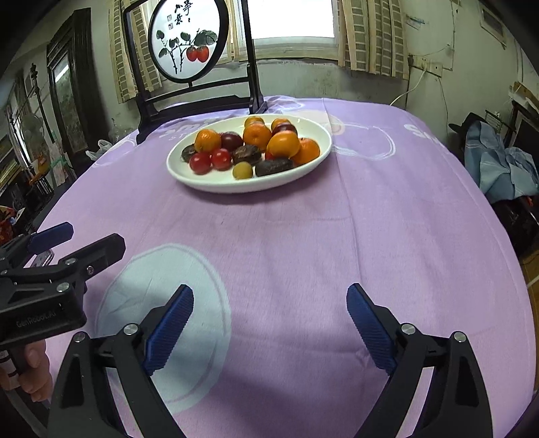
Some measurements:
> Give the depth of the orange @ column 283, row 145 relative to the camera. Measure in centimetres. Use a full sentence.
From where the picture was taken, the orange @ column 283, row 145 is about 23.3 centimetres away.
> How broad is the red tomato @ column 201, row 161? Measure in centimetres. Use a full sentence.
A grasp on the red tomato @ column 201, row 161 requires a jaw opening of about 3.2 centimetres.
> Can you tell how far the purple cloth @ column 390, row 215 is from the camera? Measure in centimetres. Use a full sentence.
The purple cloth @ column 390, row 215 appears at a camera distance of 20.8 centimetres.
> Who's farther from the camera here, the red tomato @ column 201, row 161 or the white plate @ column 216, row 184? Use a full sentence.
As for the red tomato @ column 201, row 161 and the white plate @ column 216, row 184, the farther away is the red tomato.
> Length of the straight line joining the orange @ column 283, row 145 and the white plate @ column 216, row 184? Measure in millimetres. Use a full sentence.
From the orange @ column 283, row 145 to the white plate @ column 216, row 184 it is 93 millimetres.
